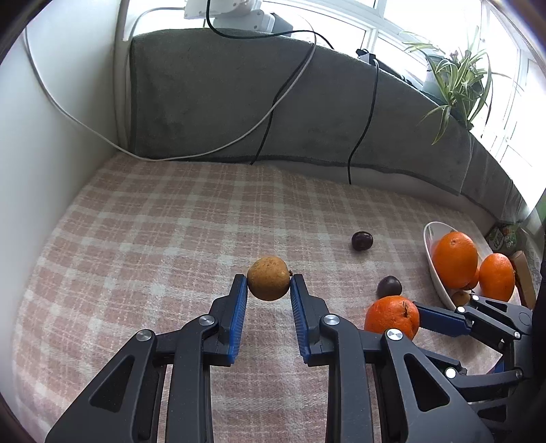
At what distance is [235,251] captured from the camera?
0.608ft

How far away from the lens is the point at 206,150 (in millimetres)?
294

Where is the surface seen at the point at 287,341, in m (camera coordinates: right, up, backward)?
(0.014, -0.084, -0.135)

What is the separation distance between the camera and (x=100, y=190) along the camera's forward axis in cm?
19.8

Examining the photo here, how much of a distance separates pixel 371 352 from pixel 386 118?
1.076 ft

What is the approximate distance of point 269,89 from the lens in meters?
0.23

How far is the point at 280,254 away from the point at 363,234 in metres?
0.09

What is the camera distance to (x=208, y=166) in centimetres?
27.6

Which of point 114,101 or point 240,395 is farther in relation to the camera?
point 114,101

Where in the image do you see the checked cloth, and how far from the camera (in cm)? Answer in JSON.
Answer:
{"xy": [137, 222], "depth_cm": 18.3}

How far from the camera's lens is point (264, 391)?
0.342ft

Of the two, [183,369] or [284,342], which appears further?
[284,342]

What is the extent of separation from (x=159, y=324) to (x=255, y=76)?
0.29 m

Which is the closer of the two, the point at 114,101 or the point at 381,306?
the point at 381,306

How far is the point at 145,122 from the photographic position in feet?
0.82

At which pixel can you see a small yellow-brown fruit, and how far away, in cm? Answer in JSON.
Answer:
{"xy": [269, 278], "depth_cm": 11.5}

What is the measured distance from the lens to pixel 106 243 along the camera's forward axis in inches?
6.12

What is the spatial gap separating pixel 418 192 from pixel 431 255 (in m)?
0.22

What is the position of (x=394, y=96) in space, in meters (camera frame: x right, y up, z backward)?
(0.192, 0.200, -0.232)
